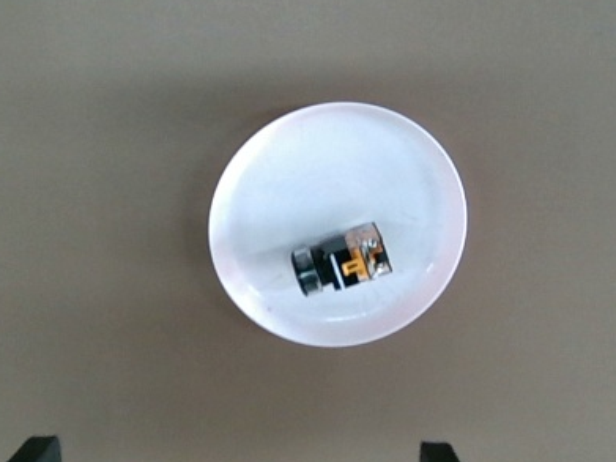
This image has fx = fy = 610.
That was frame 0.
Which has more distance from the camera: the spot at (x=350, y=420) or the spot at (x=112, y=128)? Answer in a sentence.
Of the spot at (x=112, y=128) and the spot at (x=350, y=420), the one sitting further away is the spot at (x=350, y=420).
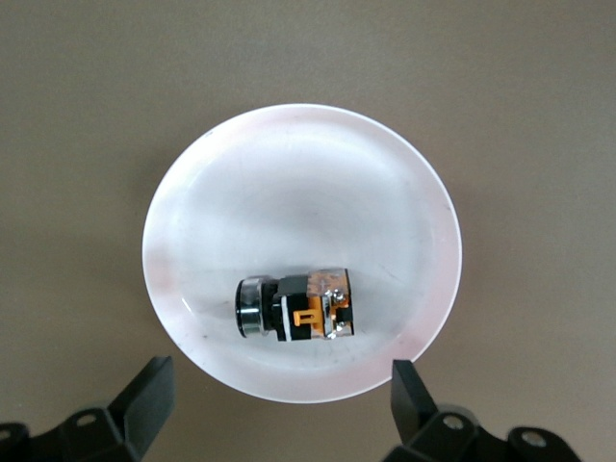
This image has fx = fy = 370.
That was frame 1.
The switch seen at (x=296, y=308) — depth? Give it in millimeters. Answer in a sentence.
The range from the camera to the switch seen at (x=296, y=308) is 205 mm.
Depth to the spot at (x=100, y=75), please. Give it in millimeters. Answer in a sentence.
Relative to the camera, the spot at (x=100, y=75) sits at a depth of 205 mm.
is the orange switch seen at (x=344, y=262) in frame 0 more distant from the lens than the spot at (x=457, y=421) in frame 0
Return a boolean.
false
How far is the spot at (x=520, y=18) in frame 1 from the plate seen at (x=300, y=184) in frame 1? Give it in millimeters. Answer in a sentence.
Taking depth into account, the spot at (x=520, y=18) in frame 1 and the plate seen at (x=300, y=184) in frame 1 are 148 mm apart.
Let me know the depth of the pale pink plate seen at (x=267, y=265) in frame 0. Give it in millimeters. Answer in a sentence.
The pale pink plate seen at (x=267, y=265) in frame 0 sits 458 mm from the camera.
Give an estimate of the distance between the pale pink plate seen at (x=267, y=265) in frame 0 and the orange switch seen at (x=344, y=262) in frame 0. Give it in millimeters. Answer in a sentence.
The actual distance between the pale pink plate seen at (x=267, y=265) in frame 0 and the orange switch seen at (x=344, y=262) in frame 0 is close to 64 mm.
